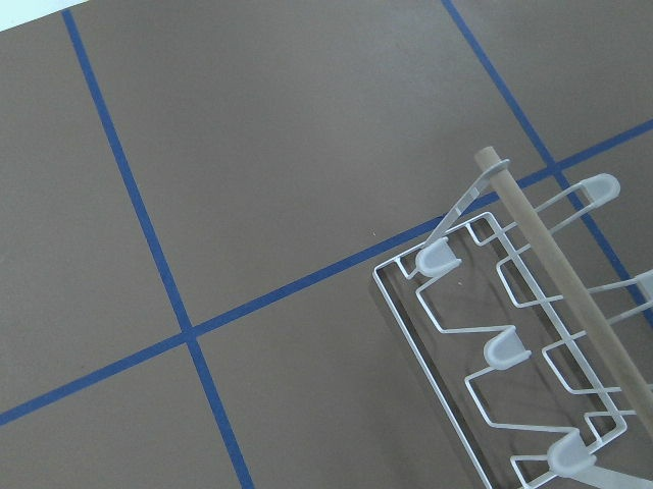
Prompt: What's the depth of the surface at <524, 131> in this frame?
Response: approximately 0.504 meters

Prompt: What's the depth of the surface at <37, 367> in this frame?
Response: approximately 0.431 meters

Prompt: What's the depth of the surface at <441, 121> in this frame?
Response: approximately 0.505 meters

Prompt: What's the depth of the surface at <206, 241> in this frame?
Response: approximately 0.465 meters

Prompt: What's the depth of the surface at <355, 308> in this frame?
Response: approximately 0.450 meters

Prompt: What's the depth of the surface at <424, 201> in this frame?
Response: approximately 0.481 meters

